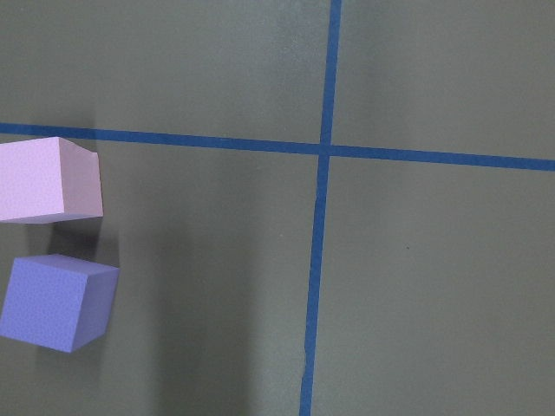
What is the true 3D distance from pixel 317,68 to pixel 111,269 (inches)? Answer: 10.3 inches
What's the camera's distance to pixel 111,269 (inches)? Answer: 14.0 inches
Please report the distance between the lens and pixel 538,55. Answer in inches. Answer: 14.4 inches
